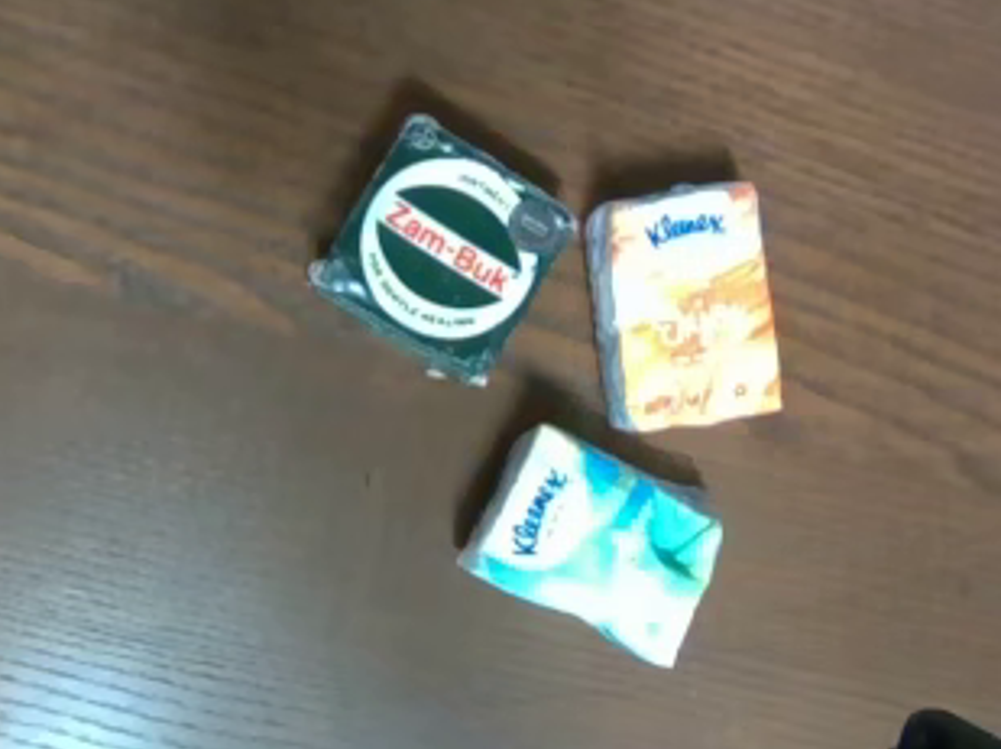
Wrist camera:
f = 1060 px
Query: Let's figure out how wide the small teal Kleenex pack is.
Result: ~4.8cm
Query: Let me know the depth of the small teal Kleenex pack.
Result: ~32.2cm
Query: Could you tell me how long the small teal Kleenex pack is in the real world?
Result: ~7.2cm
